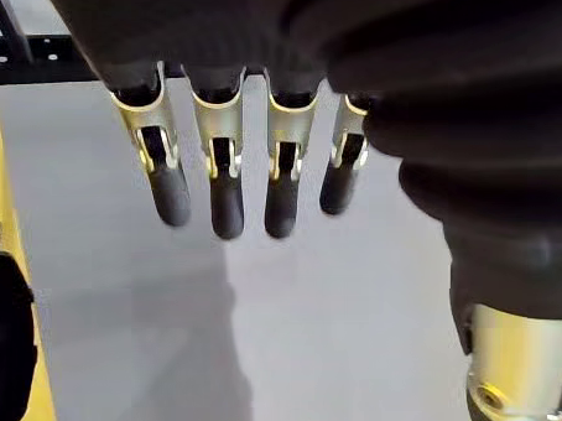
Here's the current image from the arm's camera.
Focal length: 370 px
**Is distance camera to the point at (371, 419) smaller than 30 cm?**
No.

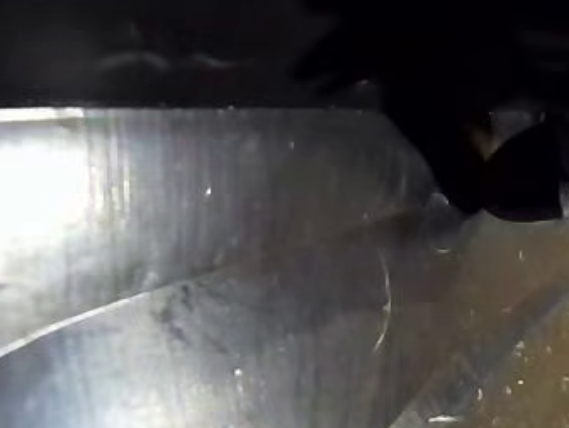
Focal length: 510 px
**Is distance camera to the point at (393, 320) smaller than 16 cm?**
Yes.

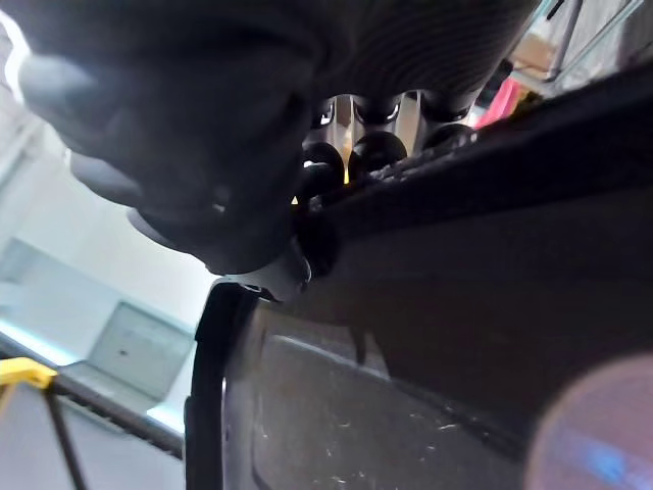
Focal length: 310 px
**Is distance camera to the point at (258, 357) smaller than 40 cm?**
Yes.

